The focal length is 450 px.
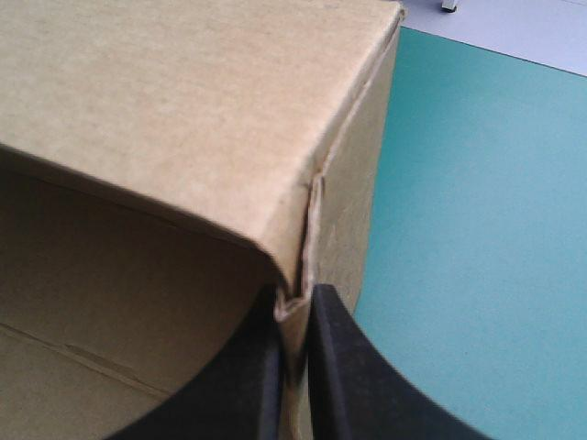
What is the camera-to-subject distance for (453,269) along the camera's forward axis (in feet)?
0.90

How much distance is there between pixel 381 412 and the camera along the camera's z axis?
0.07 meters

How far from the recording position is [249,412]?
0.07 metres

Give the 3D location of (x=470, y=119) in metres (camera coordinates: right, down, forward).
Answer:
(0.136, -0.060, 0.348)

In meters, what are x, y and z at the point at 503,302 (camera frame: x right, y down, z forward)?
(0.121, 0.059, 0.262)

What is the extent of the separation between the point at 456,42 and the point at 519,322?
25.8 cm

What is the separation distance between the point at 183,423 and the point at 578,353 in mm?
252

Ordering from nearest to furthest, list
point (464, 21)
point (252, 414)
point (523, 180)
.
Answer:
point (252, 414), point (523, 180), point (464, 21)

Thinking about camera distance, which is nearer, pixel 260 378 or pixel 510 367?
pixel 260 378

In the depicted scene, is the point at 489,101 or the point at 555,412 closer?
the point at 555,412

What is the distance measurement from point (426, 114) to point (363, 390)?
0.31 metres

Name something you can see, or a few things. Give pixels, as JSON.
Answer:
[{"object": "box wall", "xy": [184, 92]}]

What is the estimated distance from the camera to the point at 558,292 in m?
0.26

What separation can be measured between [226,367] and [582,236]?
28.0 cm

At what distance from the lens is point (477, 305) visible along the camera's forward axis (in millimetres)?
262

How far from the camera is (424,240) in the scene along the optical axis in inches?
11.36

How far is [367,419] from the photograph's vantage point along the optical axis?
6.4 cm

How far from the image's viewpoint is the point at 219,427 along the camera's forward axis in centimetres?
6.1
